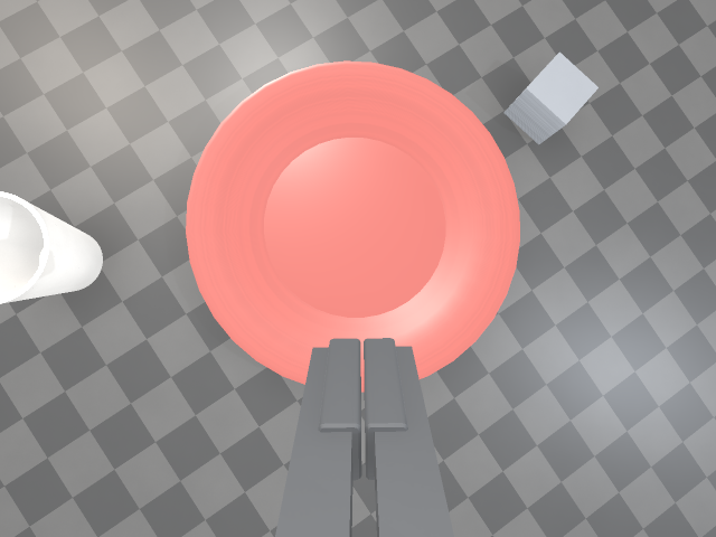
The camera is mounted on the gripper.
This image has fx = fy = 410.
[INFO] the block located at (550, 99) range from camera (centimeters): 31.7
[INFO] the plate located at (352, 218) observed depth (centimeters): 33.5
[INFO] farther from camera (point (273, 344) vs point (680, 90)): point (680, 90)
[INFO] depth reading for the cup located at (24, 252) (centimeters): 30.1
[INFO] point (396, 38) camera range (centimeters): 35.5
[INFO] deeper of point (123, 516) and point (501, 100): point (501, 100)
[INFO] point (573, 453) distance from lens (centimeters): 33.7
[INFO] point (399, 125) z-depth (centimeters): 33.9
